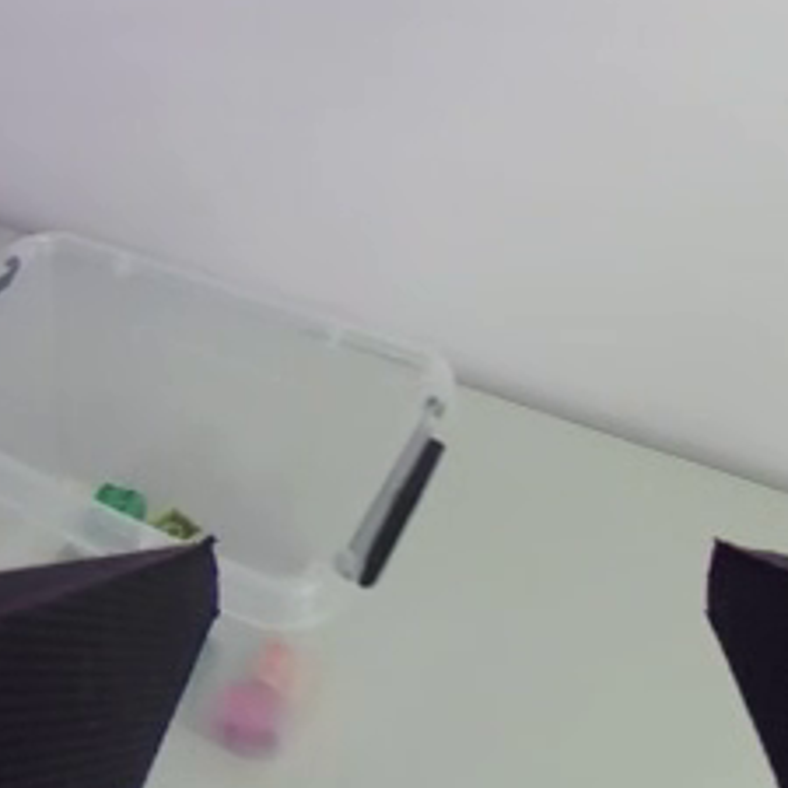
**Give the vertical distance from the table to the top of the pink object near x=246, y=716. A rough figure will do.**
Its top is 0.04m up.

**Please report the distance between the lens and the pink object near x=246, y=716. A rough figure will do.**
Maybe 0.36m.

